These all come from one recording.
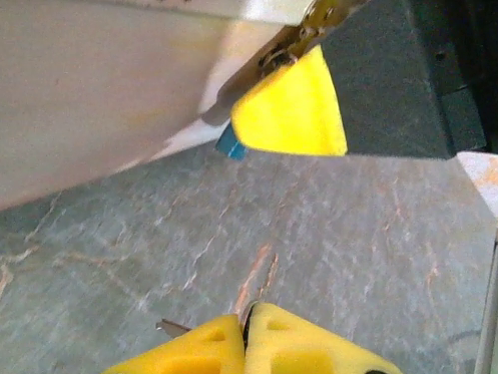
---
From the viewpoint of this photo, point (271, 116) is 13 centimeters away.
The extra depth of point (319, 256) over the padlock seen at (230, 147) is 12 centimeters.
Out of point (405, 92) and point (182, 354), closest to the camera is point (182, 354).
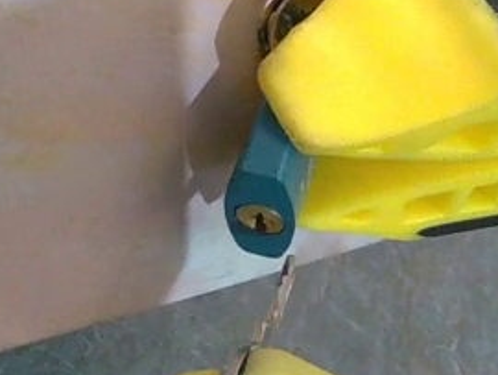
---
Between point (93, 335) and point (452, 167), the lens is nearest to point (452, 167).
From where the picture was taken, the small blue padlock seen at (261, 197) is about 11 centimeters away.
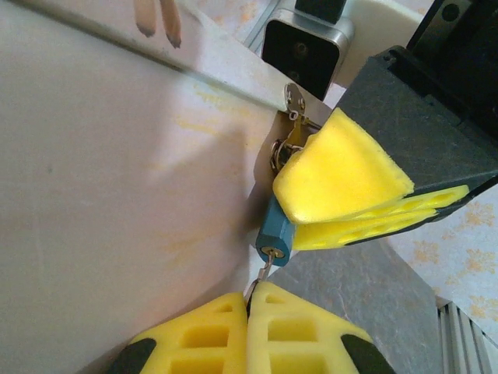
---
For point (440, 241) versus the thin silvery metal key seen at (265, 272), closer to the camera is the thin silvery metal key seen at (265, 272).
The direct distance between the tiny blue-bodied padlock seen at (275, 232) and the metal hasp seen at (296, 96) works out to 5 centimeters.
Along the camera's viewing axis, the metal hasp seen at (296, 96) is 11 centimeters out.
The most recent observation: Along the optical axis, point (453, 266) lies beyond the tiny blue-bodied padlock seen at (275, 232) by 53 centimeters.
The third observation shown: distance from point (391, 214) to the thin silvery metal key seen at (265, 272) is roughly 5 centimeters
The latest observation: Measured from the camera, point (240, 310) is 8 centimeters away.
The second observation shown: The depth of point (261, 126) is 11 centimeters.
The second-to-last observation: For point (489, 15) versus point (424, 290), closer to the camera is point (489, 15).
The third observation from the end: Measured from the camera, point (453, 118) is 13 centimeters away.
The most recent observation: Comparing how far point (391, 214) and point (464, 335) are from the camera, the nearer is point (391, 214).
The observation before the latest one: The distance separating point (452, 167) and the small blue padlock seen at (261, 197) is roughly 4 centimeters.
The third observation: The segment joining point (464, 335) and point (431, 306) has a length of 7 centimeters.
